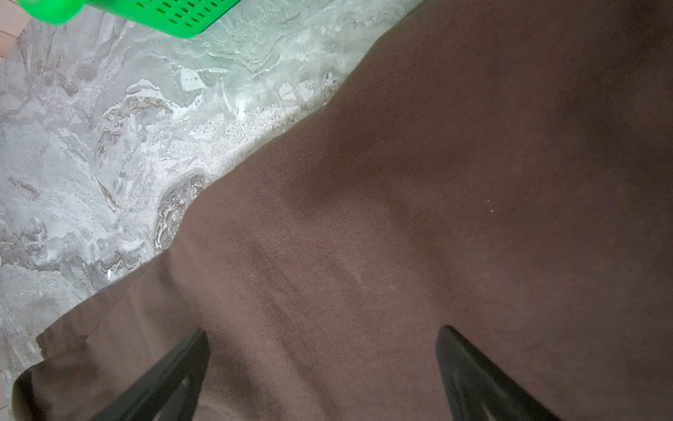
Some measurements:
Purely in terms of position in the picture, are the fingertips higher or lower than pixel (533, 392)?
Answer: Higher
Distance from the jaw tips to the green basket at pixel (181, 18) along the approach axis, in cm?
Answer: Approx. 16.7 centimetres
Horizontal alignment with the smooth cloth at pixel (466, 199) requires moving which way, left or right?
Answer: Right
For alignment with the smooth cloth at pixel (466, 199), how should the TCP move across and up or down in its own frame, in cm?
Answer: Right: 8.9 centimetres / up: 2.8 centimetres
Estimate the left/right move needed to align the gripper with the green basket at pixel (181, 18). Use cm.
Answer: Left: 10.6 centimetres
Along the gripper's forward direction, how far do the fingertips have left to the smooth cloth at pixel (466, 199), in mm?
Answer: Approx. 64 millimetres
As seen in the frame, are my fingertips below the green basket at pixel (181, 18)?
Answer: Yes
